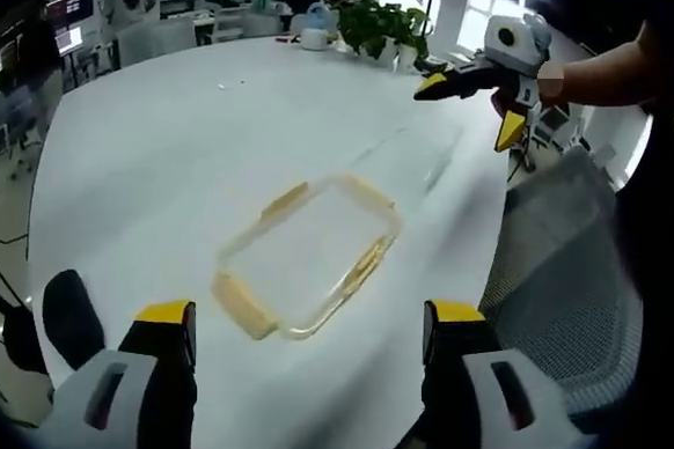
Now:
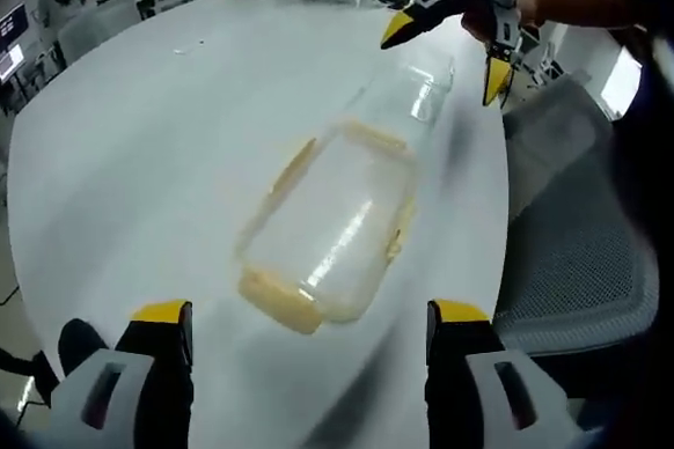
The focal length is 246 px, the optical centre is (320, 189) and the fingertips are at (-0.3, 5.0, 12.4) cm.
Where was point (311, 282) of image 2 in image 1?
[273, 299]
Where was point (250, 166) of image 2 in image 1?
[251, 195]
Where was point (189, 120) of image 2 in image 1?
[214, 147]
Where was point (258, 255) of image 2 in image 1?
[237, 267]
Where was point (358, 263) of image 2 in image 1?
[319, 293]
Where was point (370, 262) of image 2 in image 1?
[329, 294]
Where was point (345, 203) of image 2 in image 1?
[323, 242]
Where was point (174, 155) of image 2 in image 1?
[193, 172]
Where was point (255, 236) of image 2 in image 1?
[238, 251]
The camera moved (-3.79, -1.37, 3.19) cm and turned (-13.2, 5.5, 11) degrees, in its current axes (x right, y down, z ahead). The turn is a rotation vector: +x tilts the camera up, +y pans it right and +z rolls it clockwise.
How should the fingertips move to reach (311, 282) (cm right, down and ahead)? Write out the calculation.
Same point in image 1: (273, 299)
Lens distortion: small
Without the rotation = (273, 299) rotated by (13.2, -5.5, -11) degrees = (268, 247)
Disparity in x = 268 - 311 = -43 px
Pixels from centre = 268 - 320 = -52 px
Depth = (focal length × move right - pixels from centre × move ahead) / disparity = (246 × (-3.79) - (-52) × 3.19) / (-43) = (-932.34 - (-165.88)) / (-43) = -766.46 / (-43) = 17.8 cm
Right of the camera ≈ -0.7 cm
Down from the camera ≈ 7.1 cm
Offset = (right, down, depth) - fingertips = (-0.7, 7.1, 17.8) - (-0.3, 5.0, 12.4) = (-0.4, 2.1, 5.4) cm
If I closed now, would that point be between the fingertips? no
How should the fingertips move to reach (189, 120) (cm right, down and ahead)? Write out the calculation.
Same point in image 1: (214, 147)
Lens distortion: too large to triangulate
Depth ≈ 25.8 cm
Right of the camera ≈ -15.8 cm
Down from the camera ≈ -8.2 cm
Offset = (right, down, depth) - fingertips = (-15.8, -8.2, 25.8) - (-0.3, 5.0, 12.4) = (-15.5, -13.2, 13.4) cm
If I closed now, would that point be between the fingertips? no
